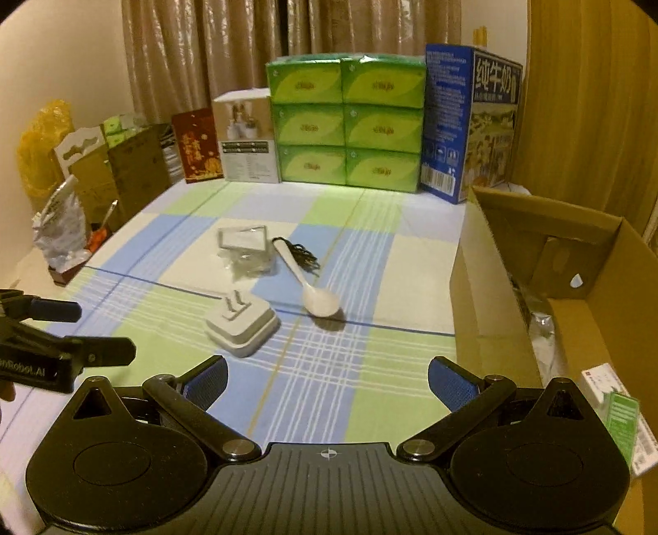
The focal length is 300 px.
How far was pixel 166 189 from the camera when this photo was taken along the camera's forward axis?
1319 millimetres

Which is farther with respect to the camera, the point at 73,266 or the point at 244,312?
the point at 73,266

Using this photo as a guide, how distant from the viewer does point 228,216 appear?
503 millimetres

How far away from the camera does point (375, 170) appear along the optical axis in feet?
1.719

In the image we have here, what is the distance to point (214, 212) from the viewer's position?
1.698ft

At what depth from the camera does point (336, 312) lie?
329mm

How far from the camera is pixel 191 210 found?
53.0 cm

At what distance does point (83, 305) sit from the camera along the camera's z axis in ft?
1.143

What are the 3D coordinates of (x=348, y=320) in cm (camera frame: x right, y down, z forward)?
(2.3, 3.8, 32.1)

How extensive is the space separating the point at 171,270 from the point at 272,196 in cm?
24.0

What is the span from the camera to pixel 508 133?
0.499 m

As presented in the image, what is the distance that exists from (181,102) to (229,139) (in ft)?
4.257

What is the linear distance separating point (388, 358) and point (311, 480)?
244 millimetres

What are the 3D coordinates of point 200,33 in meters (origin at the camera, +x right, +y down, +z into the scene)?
(-0.655, -1.295, 1.101)

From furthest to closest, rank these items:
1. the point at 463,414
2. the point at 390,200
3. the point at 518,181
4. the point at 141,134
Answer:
the point at 141,134 → the point at 518,181 → the point at 390,200 → the point at 463,414

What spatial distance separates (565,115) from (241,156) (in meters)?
0.704

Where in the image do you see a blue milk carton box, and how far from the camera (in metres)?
(469, 122), 0.404 metres

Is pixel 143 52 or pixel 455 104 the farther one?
pixel 143 52
